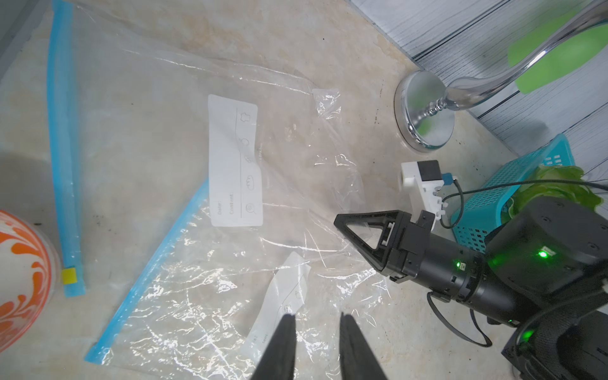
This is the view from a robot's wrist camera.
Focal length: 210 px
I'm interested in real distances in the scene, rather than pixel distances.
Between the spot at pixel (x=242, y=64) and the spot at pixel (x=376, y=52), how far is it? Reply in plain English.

About 25 cm apart.

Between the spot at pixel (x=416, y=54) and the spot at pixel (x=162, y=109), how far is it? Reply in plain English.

About 46 cm apart.

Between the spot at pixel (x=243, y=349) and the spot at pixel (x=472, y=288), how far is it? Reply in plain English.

About 26 cm apart.

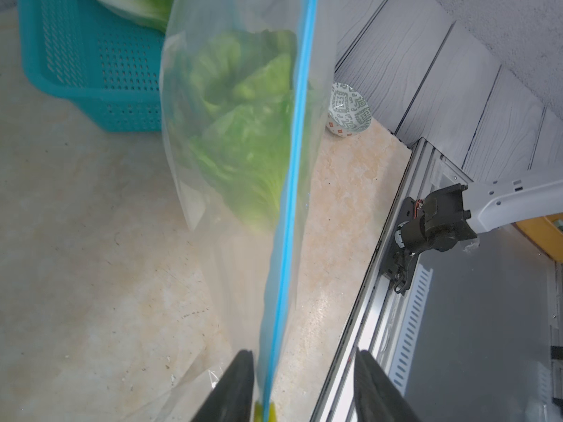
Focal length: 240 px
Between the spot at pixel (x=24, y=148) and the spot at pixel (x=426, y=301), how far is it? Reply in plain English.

About 67 cm apart.

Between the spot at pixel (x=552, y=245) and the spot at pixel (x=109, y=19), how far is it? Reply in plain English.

About 110 cm apart.

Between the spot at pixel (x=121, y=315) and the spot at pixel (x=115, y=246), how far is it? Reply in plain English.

About 8 cm apart.

